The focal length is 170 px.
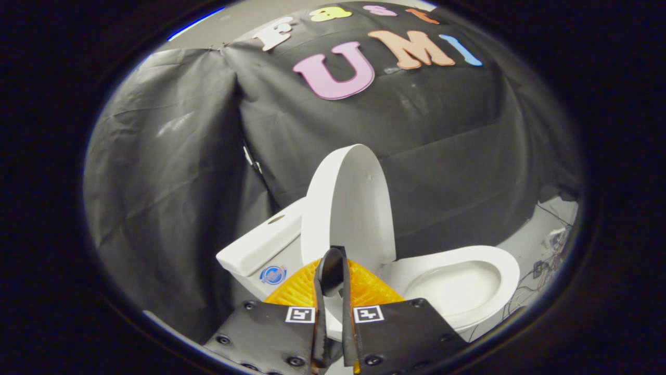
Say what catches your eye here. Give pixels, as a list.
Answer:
- raised lid (347, 203)
- tank (260, 245)
- floor (541, 234)
- open bowl (463, 284)

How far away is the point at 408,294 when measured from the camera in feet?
1.060

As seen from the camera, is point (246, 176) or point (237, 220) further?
point (246, 176)

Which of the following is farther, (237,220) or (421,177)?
(421,177)

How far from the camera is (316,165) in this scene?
2.224ft

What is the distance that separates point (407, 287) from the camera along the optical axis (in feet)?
1.117

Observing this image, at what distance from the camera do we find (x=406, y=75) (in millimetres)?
480

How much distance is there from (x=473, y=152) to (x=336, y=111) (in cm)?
61.6

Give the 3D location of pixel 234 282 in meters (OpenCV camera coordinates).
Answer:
(-0.343, 0.335, 0.420)

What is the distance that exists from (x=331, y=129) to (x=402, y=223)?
53.6 cm

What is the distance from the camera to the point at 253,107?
0.627 meters

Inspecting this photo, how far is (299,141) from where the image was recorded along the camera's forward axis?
0.661 meters

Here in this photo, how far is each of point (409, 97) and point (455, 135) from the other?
0.257 m

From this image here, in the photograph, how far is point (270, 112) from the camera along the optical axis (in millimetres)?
634

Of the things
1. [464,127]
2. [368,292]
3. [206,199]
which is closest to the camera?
[368,292]

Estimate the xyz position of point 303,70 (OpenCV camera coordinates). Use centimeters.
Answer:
(-14.9, -62.3, 54.1)

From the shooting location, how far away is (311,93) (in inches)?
23.33

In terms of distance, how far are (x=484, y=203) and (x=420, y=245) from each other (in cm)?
40.6
